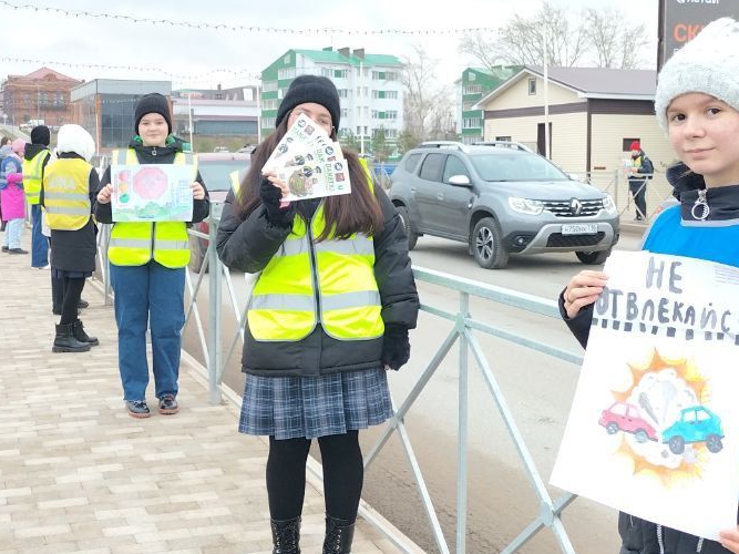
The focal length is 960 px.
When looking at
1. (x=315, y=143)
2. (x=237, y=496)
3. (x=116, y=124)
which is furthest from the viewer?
(x=116, y=124)

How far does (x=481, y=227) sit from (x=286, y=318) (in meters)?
9.82

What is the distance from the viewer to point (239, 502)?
13.9 feet

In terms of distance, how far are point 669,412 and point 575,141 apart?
3302 cm

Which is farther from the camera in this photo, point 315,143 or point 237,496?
point 237,496

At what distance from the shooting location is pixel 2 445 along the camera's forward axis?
16.6 ft

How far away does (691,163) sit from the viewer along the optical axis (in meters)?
1.70

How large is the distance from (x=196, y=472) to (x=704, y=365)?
3372 millimetres

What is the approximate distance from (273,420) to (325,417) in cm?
17

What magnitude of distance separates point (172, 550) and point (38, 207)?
848cm

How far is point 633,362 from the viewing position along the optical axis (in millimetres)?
1780

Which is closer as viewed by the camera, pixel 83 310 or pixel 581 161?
pixel 83 310

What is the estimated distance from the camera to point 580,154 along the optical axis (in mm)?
33247

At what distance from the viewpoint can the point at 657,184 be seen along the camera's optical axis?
82.3 feet

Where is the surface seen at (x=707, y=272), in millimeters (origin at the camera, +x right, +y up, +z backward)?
(574, 11, -1651)

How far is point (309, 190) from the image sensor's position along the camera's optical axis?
2.92m

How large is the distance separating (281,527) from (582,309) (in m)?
1.74

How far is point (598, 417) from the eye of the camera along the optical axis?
184 cm

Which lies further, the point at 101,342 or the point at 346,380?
the point at 101,342

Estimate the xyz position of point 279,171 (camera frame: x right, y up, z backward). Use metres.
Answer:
(-0.27, 0.32, -2.88)

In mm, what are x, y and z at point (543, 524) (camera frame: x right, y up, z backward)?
(489, -693, -2783)

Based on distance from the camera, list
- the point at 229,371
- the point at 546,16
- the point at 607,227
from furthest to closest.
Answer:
the point at 546,16 → the point at 607,227 → the point at 229,371

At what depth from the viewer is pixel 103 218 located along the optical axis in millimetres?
5326
